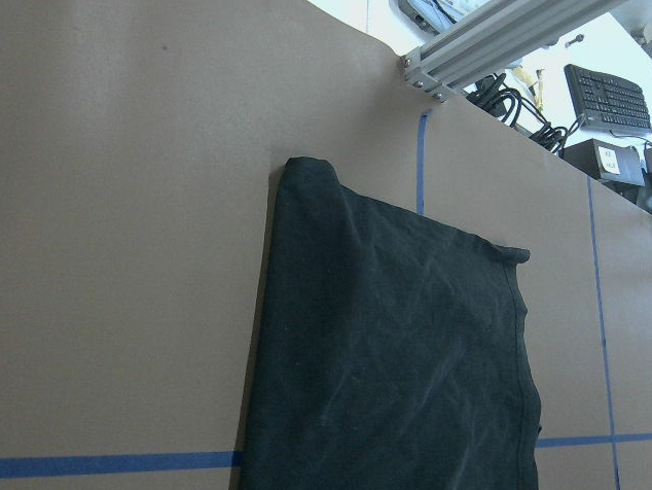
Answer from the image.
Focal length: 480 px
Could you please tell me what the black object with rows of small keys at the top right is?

A computer keyboard

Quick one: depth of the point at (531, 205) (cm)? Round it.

64

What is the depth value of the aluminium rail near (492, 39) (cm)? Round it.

45

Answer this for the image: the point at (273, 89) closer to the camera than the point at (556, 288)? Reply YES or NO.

YES

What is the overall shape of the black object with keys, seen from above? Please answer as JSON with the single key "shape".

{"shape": "rectangular"}

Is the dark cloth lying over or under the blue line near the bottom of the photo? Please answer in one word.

Over

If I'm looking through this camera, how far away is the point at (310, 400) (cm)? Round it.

36

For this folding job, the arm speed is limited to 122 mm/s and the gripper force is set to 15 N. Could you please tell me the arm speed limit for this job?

122 mm/s

